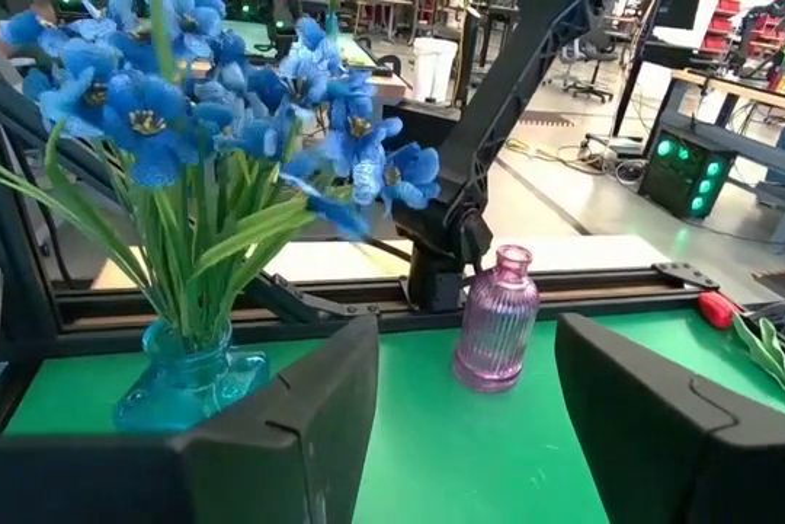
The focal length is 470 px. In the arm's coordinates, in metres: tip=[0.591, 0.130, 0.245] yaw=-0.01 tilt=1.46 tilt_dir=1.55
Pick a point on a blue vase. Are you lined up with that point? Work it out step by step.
Blue vase: pixel (188, 382)
Where the gripper would land if lowered vertically: below the picture
Offset right in the picture ≈ -0.125 m
Offset up in the picture ≈ 0.104 m
Picture right, in the arm's axes = (cos(yaw), sin(yaw)) = (cos(-0.01), sin(-0.01)) = (1.000, -0.010)
Picture up, in the arm's axes = (-sin(yaw), cos(yaw)) = (0.010, 1.000)
Move = offset right × picture right + offset up × picture up = -0.125 × (1.000, -0.010) + 0.104 × (0.010, 1.000) = (-0.124, 0.105) m
Target = tip + move = (0.591, 0.130) + (-0.124, 0.105) = (0.467, 0.235) m
Length of the move = √((-0.124)² + 0.105²) = 0.162 m
Lined up (within 0.02 m)? 0.162 ≥ 0.02, so no
